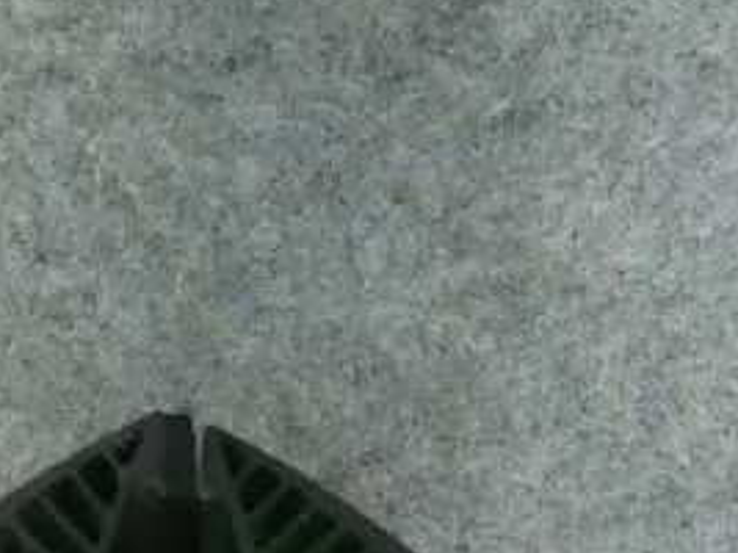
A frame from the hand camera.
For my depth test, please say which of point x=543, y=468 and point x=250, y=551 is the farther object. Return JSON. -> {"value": "point x=543, y=468"}
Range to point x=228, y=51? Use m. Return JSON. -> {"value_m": 0.260}
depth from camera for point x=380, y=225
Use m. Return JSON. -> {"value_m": 0.264}
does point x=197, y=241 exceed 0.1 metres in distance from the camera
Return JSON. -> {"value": true}
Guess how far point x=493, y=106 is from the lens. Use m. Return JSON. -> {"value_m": 0.267}
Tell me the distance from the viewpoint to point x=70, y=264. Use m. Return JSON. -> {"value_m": 0.257}
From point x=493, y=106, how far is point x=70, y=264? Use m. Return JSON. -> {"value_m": 0.096}
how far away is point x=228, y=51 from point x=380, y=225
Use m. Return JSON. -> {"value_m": 0.049}
